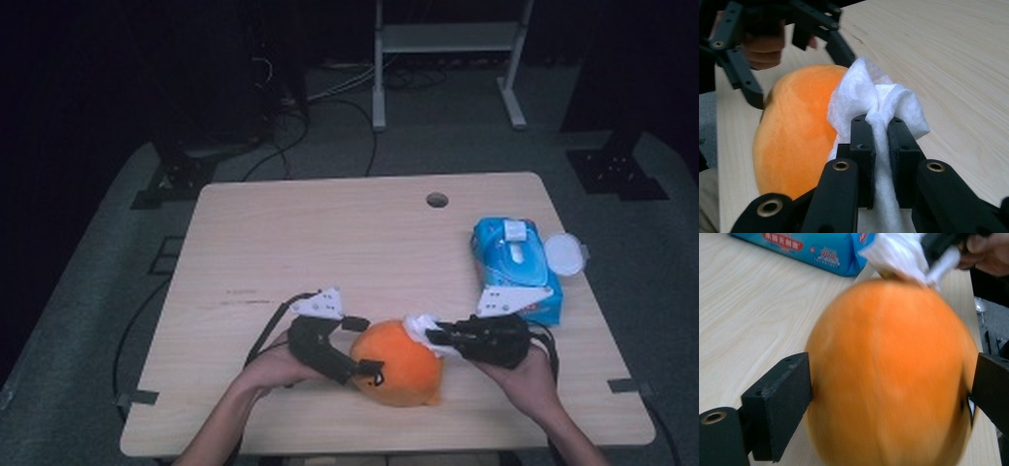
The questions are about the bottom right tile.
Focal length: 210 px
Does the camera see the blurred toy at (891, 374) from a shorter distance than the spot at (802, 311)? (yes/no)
Yes.
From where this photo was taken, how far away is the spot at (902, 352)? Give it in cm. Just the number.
9.3
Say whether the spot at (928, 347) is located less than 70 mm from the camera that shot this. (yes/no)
No.
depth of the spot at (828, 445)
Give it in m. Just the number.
0.091
